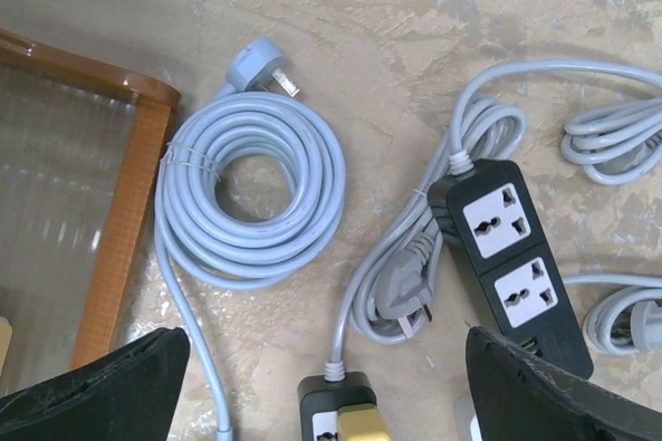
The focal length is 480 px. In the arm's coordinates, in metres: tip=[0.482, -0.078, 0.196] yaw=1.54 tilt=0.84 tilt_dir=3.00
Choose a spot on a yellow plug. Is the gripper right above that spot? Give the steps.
Yellow plug: pixel (361, 424)
Going straight down, the gripper lands at: (303, 295)
Offset right in the picture ≈ 0.031 m
Offset up in the picture ≈ -0.068 m
Picture right, in the arm's axes = (cos(yaw), sin(yaw)) = (cos(1.54), sin(1.54)) = (0.031, 1.000)
Picture up, in the arm's axes = (-sin(yaw), cos(yaw)) = (-1.000, 0.031)
Move = offset right × picture right + offset up × picture up = 0.031 × (0.031, 1.000) + (-0.068) × (-1.000, 0.031) = (0.069, 0.029) m
New position = tip + move = (0.482, -0.078) + (0.069, 0.029) = (0.551, -0.049) m
Distance to move = √(0.069² + 0.029²) = 0.075 m
Lined up (within 0.02 m)? 0.075 ≥ 0.02, so no
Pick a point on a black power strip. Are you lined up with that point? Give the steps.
Black power strip: pixel (479, 201)
Going straight down, the gripper lands at: (303, 295)
Offset right in the picture ≈ 0.097 m
Offset up in the picture ≈ 0.058 m
Picture right, in the arm's axes = (cos(yaw), sin(yaw)) = (cos(1.54), sin(1.54)) = (0.031, 1.000)
Picture up, in the arm's axes = (-sin(yaw), cos(yaw)) = (-1.000, 0.031)
Move = offset right × picture right + offset up × picture up = 0.097 × (0.031, 1.000) + 0.058 × (-1.000, 0.031) = (-0.055, 0.099) m
New position = tip + move = (0.482, -0.078) + (-0.055, 0.099) = (0.427, 0.021) m
Distance to move = √((-0.055)² + 0.099²) = 0.113 m
Lined up (within 0.02 m)? 0.113 ≥ 0.02, so no
